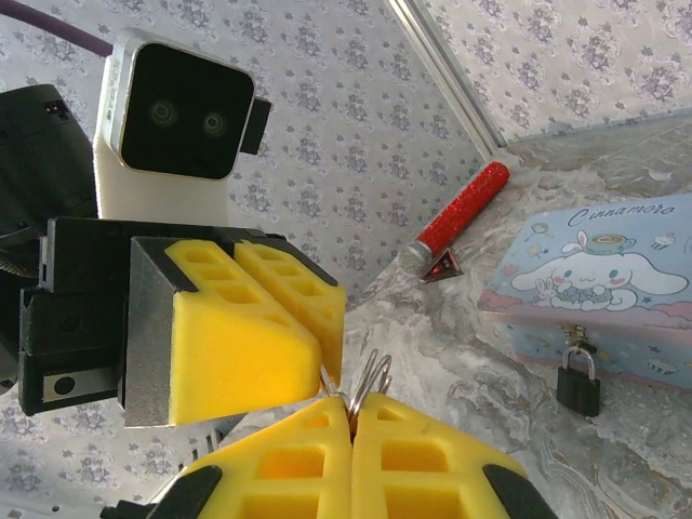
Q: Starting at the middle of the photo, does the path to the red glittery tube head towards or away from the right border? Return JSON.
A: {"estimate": "towards"}
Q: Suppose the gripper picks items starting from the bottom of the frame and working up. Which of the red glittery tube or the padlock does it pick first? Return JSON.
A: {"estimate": "the padlock"}
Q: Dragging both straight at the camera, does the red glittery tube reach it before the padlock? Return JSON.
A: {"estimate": "no"}
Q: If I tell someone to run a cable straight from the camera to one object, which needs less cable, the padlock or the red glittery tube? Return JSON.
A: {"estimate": "the padlock"}
